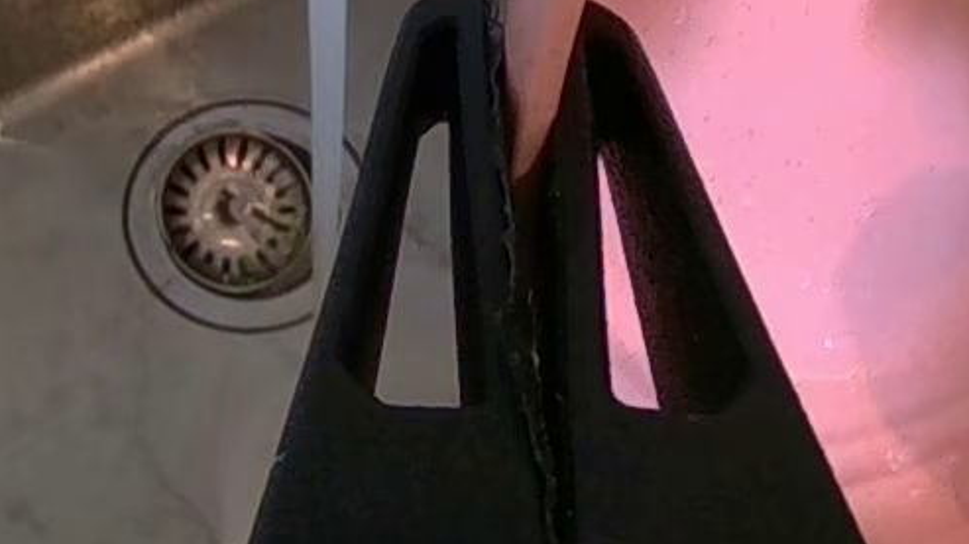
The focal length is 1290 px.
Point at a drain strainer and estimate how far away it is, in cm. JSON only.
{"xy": [221, 183], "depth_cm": 65.0}
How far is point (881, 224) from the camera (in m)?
0.18
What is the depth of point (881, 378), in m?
0.19
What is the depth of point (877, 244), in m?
0.18
